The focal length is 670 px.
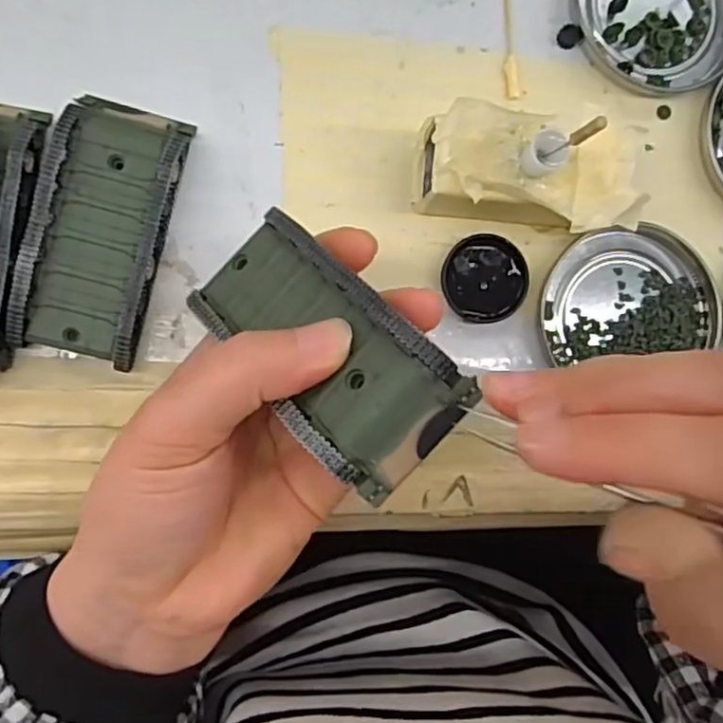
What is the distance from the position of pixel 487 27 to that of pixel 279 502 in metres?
0.21

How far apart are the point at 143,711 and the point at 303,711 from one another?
0.172 feet

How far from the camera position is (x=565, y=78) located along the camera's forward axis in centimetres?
28.4

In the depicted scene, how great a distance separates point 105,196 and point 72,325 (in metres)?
0.05

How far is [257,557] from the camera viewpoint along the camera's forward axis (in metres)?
0.21

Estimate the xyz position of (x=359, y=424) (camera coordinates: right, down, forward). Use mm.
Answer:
(0, 17, 177)

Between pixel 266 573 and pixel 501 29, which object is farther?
pixel 501 29

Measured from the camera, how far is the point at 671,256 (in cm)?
28.5

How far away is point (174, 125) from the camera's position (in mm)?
264

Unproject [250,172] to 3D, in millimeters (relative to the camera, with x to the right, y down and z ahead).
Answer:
(-44, -75, 269)

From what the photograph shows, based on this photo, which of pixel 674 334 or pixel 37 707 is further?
pixel 674 334

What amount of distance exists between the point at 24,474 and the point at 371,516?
13.2 cm

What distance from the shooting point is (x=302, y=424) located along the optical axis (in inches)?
7.01

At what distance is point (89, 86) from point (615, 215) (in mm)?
210

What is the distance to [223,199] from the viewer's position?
0.881 feet

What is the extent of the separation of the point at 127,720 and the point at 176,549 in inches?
2.98

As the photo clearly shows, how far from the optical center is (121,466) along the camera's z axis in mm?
188

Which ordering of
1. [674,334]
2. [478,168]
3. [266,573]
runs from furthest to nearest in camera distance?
[674,334]
[478,168]
[266,573]

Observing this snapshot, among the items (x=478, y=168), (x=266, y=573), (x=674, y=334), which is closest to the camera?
(x=266, y=573)

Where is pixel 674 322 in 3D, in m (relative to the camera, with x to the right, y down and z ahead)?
(0.136, -0.017, 0.281)

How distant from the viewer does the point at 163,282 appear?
267 millimetres

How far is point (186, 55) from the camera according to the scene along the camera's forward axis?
272 millimetres

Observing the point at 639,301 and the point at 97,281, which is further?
the point at 639,301
